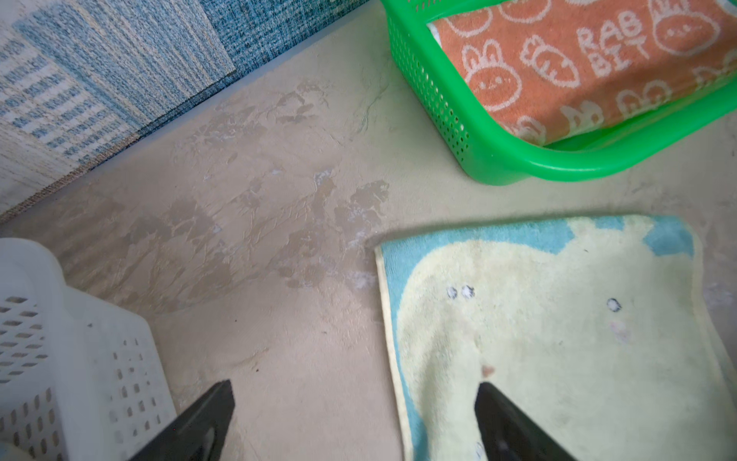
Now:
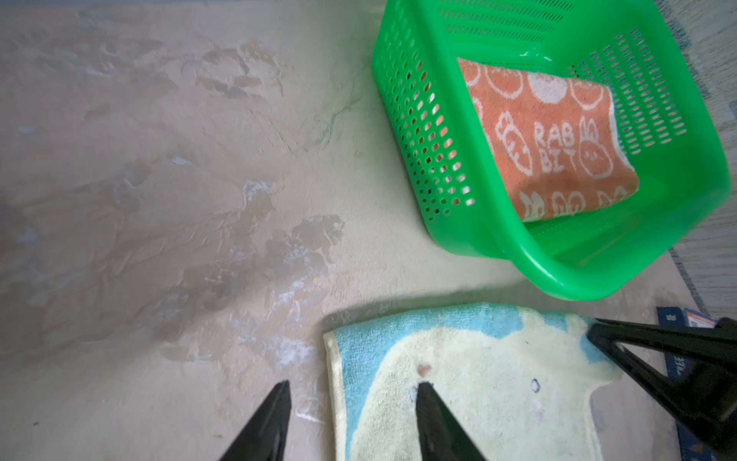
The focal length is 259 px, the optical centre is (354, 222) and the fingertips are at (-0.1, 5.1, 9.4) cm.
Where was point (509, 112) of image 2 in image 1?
[537, 34]
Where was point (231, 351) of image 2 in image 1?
[323, 280]
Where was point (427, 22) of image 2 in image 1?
[396, 12]
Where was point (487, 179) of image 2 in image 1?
[466, 111]
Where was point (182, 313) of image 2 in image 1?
[292, 260]
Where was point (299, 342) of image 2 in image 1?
[368, 272]
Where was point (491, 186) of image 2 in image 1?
[471, 115]
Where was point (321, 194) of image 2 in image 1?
[367, 168]
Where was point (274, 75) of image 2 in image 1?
[320, 96]
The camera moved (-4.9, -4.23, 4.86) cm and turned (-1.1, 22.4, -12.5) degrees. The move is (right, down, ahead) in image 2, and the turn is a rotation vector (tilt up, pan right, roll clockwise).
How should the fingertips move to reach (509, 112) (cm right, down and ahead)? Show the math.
Same point in image 1: (537, 34)
Lens distortion: small
With the camera's turn undone = (537, 34) rotated by (1.1, -22.4, 12.5) degrees = (443, 89)
Parallax in x = 443 − 509 = -66 px
Pixels from centre = 443 − 354 = 89 px
Depth = (focal length × move right − pixels from centre × move ahead) / parallax = (259 × (-4.9) − 89 × 4.86) / (-66) = (-1269.1 − 432.54) / (-66) = -1701.64 / (-66) = 25.8 cm
Right of the camera ≈ 15.6 cm
Down from the camera ≈ -10.3 cm
From the fingertips = (right, down, depth) − fingertips = (15.6, -10.3, 25.8) − (-0.1, 5.1, 9.4) = (15.7, -15.4, 16.4) cm
Would the fingertips close on that exact spot? no
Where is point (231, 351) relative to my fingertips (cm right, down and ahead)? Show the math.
Same point in image 1: (323, 280)
Lens distortion: small
With the camera's turn undone = (323, 280) rotated by (1.1, -22.4, 12.5) degrees = (196, 262)
Parallax in y = 262 − 351 = -89 px
Pixels from centre = 262 − 222 = 40 px
Depth = (focal length × move down − pixels from centre × move ahead) / parallax = (259 × (-4.23) − 40 × 4.86) / (-89) = (-1095.57 − 194.4) / (-89) = -1289.97 / (-89) = 14.5 cm
Right of the camera ≈ -6.9 cm
Down from the camera ≈ 6.7 cm
From the fingertips = (right, down, depth) − fingertips = (-6.9, 6.7, 14.5) − (-0.1, 5.1, 9.4) = (-6.8, 1.6, 5.1) cm
Would the fingertips close on that exact spot? no
